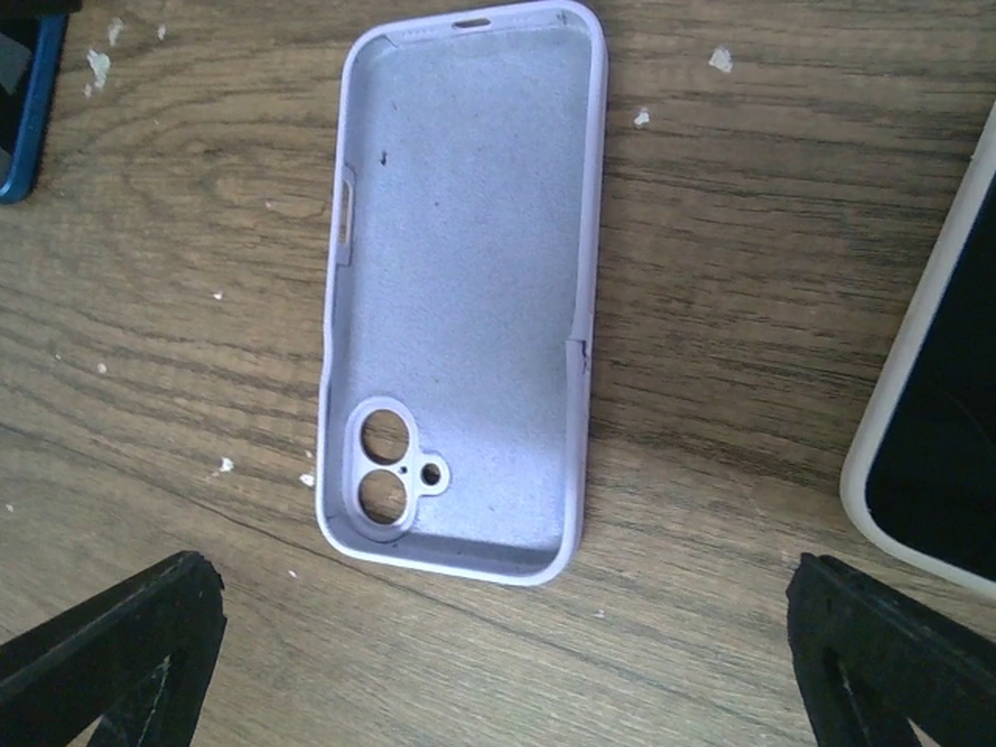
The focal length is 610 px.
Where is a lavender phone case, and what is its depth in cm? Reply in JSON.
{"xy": [459, 298], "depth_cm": 17.2}
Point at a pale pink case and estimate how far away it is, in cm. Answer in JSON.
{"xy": [942, 422], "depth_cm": 12.3}
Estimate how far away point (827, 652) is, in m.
0.084
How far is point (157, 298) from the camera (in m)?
0.215
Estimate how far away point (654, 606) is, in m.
0.153
